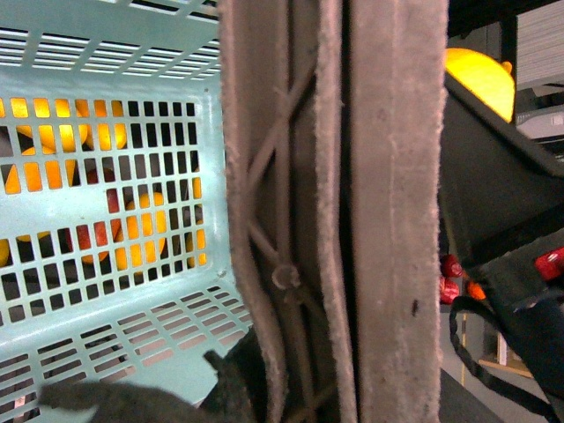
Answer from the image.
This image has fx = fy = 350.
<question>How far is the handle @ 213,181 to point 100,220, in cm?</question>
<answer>~11.3 centimeters</answer>
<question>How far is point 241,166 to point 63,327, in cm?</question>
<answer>~30.5 centimeters</answer>
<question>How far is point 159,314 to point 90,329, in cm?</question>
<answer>~5.8 centimeters</answer>
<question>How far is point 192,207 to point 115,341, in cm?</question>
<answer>~13.9 centimeters</answer>
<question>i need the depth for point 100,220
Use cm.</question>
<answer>~30.0 centimeters</answer>
